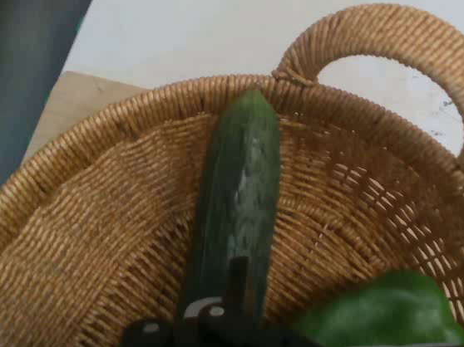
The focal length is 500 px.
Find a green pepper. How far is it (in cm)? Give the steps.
Location: (391, 312)
Edges: (303, 314), (451, 307)
Apparent size = √((451 - 303)² + (314 - 307)²) = 148 px
True size ≈ 6.6 cm
Distance = focal length × true size / apparent size = 500 × 6.6 / 148 = 22.3 cm
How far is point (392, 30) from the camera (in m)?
0.21
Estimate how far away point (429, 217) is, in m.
0.27
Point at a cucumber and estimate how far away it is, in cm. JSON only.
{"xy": [242, 184], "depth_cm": 21.2}
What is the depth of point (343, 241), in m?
0.29
